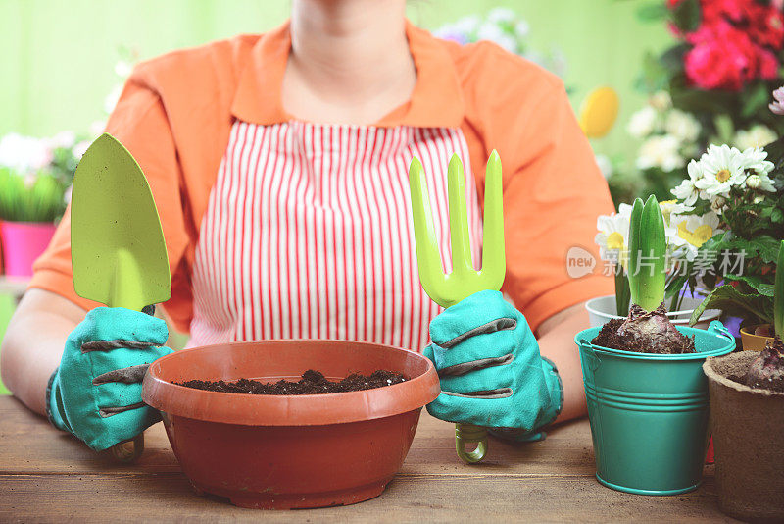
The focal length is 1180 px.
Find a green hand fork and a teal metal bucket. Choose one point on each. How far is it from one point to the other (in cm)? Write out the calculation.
Green hand fork: pixel (462, 255), depth ~ 95.7 cm
Teal metal bucket: pixel (649, 411), depth ~ 91.2 cm
Offset in the image plane ~ 18.6 cm
Depth offset = 95.7 - 91.2 = 4.5 cm
Total distance = sqrt(offset in the image plane**2 + depth offset**2) = sqrt(18.6**2 + 4.5**2) = 19.1 cm
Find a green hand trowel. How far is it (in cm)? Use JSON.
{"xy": [118, 239], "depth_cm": 97.3}
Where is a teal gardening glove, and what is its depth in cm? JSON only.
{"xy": [493, 369], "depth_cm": 95.5}
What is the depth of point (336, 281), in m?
1.361
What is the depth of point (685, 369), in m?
0.903
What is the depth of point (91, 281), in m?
0.972
